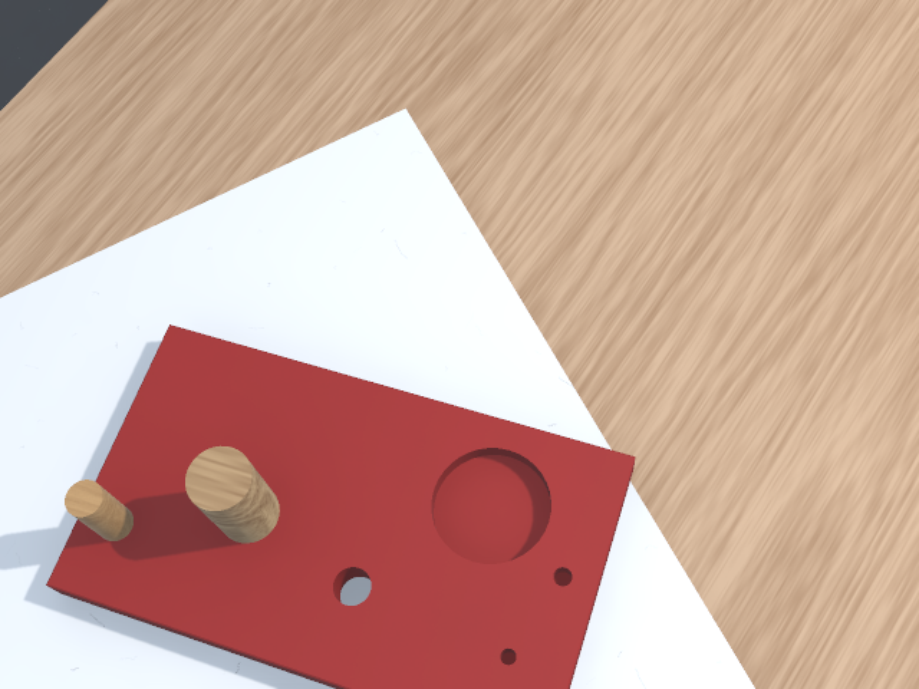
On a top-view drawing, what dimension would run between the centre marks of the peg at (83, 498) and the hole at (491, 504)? About 0.123 m
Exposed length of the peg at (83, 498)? About 0.028 m
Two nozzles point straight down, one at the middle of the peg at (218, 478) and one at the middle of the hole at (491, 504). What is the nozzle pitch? About 0.079 m
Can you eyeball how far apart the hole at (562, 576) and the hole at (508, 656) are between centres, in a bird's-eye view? About 0.030 m
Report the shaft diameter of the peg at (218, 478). About 0.020 m
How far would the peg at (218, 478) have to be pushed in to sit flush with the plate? About 0.036 m
